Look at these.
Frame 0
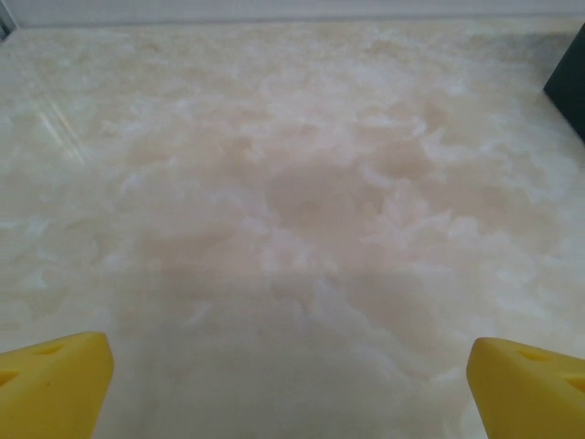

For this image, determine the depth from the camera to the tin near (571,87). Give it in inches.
It's about 9.8 inches away.

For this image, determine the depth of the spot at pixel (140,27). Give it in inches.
14.4 inches or so.

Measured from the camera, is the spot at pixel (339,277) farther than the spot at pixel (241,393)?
Yes.

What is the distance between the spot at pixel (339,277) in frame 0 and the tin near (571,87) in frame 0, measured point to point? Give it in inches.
Looks like 8.6 inches.

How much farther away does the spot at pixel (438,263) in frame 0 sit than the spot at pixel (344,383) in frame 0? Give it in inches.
The spot at pixel (438,263) in frame 0 is farther by 1.3 inches.

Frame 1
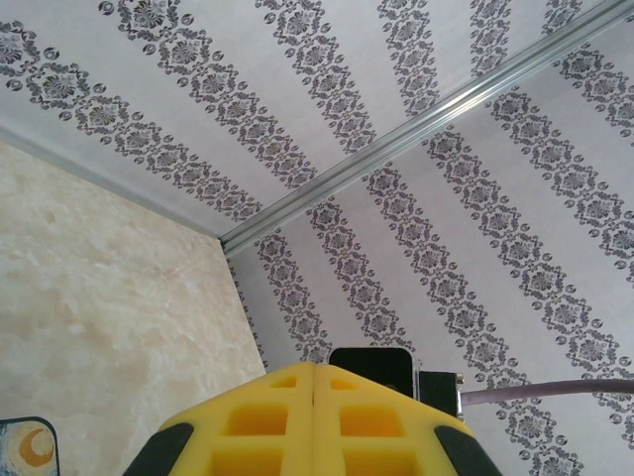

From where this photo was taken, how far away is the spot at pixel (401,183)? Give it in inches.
Roughly 30.2 inches.

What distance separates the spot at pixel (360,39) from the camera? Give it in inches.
I'd say 21.9 inches.

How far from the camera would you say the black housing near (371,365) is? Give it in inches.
Around 7.4 inches.

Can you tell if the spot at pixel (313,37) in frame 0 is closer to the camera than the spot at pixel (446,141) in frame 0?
No.

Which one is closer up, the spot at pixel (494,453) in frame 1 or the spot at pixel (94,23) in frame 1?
The spot at pixel (94,23) in frame 1, I think.

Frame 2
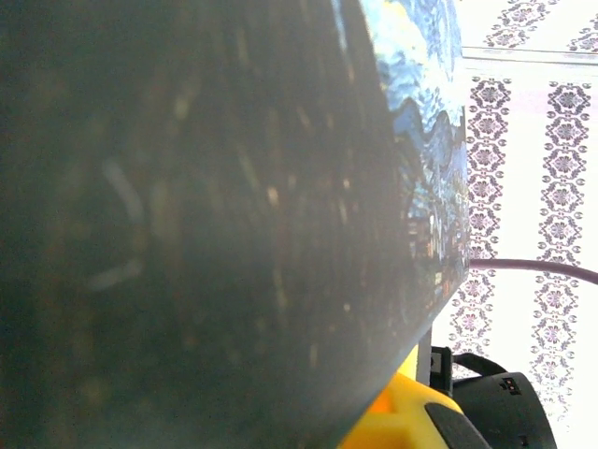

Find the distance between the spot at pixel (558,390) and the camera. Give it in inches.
Around 24.1 inches.

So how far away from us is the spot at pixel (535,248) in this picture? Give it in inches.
I'd estimate 25.3 inches.

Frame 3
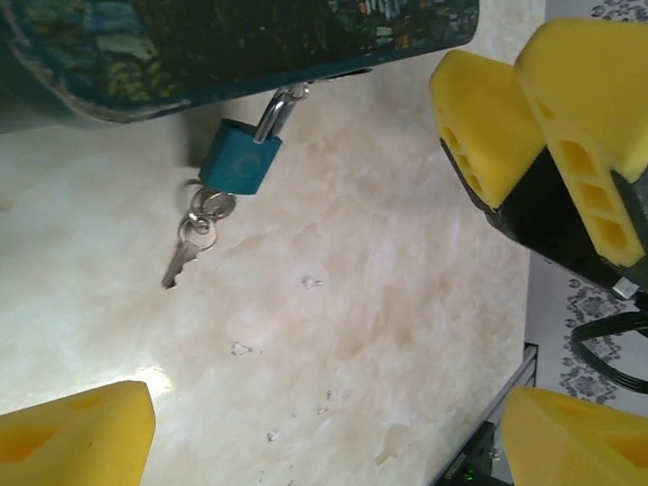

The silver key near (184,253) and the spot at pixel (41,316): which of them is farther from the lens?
The silver key near (184,253) is the farther one.

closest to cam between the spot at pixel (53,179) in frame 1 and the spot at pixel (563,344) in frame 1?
Closer: the spot at pixel (53,179) in frame 1

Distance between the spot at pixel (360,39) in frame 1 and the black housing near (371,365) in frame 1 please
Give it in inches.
Roughly 20.0 inches.

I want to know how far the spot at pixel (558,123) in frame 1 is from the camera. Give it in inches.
Somewhere near 27.0 inches.

